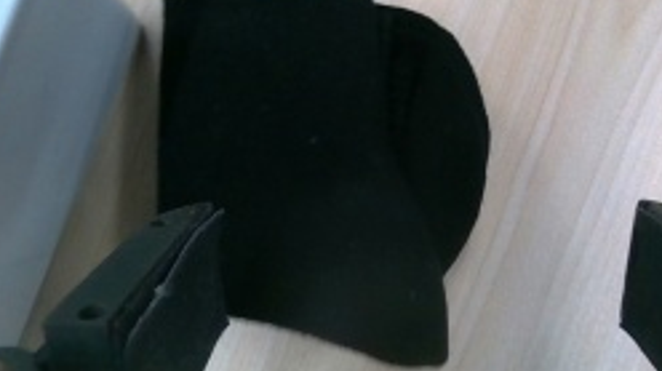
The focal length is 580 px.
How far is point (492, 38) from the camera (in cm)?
17.7
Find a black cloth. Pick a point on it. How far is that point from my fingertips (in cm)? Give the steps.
Where the fingertips would meet: pixel (418, 238), depth ≈ 11.4 cm
Black cloth: pixel (326, 134), depth ≈ 17.1 cm
Ahead = object depth - fingertip depth = 17.1 - 11.4 = 5.7 cm
Right of the fingertips ≈ -2.2 cm
Down from the fingertips ≈ -2.7 cm
Distance = √(ahead² + right² + down²) = √(5.7² + (-2.2)² + (-2.7)²) = 6.7 cm
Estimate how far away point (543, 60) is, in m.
0.179
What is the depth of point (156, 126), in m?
0.170
